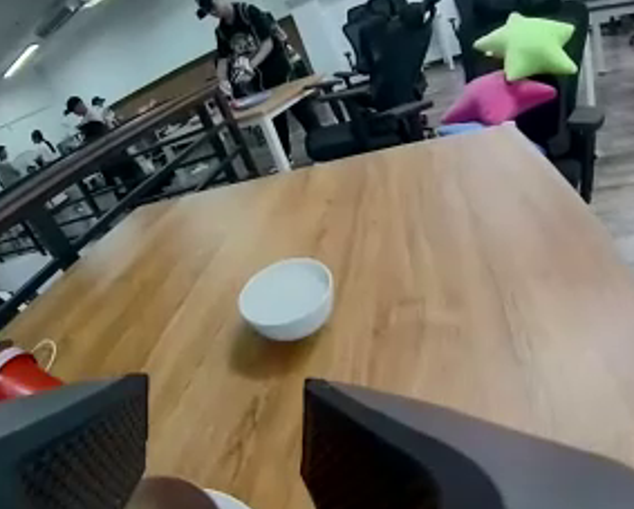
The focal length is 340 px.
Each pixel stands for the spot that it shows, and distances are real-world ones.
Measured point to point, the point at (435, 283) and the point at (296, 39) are 5.43 metres apart.
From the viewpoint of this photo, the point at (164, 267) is 0.57 metres away.
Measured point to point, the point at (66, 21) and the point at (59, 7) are 0.35 metres apart.
